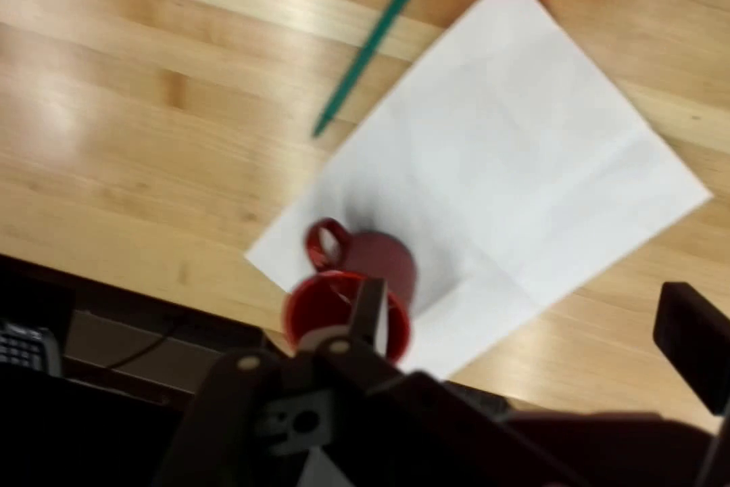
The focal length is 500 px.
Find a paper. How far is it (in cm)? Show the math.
Pixel: (503, 164)
Edges: (374, 109), (551, 304)
Apparent size = √((551 - 374)² + (304 - 109)²) = 263 px
Physical size ≈ 21.1 cm
Distance = focal length · physical size / apparent size = 500 · 21.1 / 263 = 40.1 cm
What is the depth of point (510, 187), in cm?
37.5
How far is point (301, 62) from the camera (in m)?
0.35
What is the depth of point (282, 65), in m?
0.35
